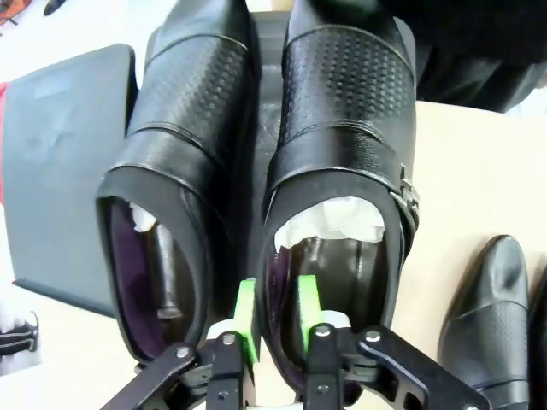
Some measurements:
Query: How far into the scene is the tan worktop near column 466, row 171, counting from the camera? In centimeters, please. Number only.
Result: 28.1
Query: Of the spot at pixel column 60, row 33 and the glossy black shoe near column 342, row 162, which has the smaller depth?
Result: glossy black shoe near column 342, row 162
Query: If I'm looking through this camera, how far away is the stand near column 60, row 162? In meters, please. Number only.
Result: 0.249
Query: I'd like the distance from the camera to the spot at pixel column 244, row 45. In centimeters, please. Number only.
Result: 18.0
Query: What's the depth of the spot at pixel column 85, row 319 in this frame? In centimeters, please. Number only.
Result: 33.4
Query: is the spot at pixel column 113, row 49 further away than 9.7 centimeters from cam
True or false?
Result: True.
